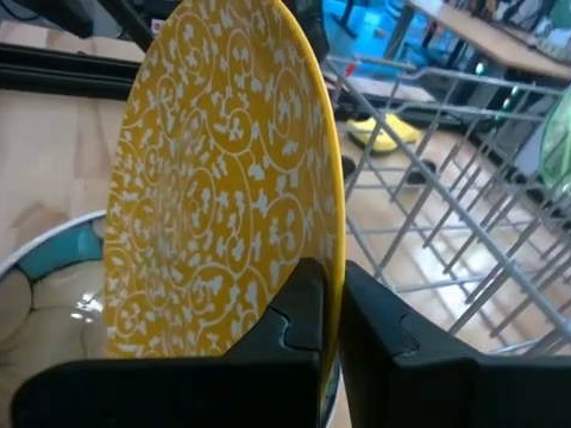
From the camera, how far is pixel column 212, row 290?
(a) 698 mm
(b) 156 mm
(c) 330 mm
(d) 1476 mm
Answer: (b)
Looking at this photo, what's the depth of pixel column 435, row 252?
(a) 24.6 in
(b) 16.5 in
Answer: (b)
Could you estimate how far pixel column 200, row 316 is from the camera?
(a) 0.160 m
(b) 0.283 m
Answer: (a)
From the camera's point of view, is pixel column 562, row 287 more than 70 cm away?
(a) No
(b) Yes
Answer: (a)
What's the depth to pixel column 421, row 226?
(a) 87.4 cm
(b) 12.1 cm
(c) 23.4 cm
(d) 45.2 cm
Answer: (d)
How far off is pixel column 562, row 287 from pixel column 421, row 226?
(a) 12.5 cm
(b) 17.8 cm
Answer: (b)
